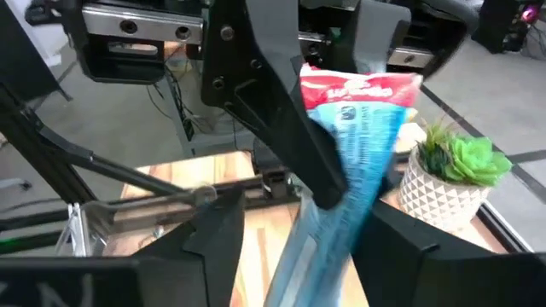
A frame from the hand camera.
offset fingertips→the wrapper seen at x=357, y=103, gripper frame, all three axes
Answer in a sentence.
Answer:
For the tool tip to get to the wrapper seen at x=357, y=103, move it 1.5 centimeters right, 4.0 centimeters up and 1.4 centimeters back.
